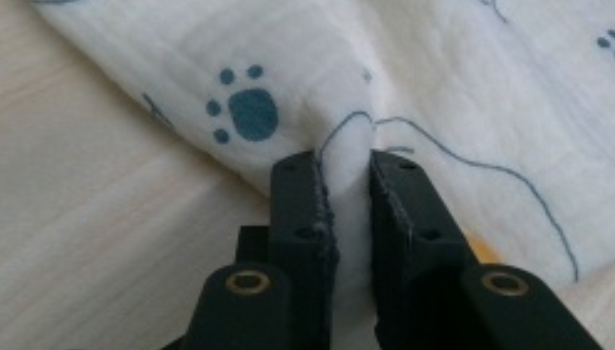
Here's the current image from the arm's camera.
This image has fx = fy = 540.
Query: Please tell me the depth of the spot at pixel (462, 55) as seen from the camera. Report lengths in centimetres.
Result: 10.1 cm
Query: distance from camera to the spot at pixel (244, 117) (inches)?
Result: 3.7 in
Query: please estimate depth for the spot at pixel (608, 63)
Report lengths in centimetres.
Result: 12.0 cm
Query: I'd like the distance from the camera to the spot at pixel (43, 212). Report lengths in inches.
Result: 4.2 in
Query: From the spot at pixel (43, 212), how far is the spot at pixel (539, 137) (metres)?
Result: 0.097 m
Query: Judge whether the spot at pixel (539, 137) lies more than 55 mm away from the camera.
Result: Yes
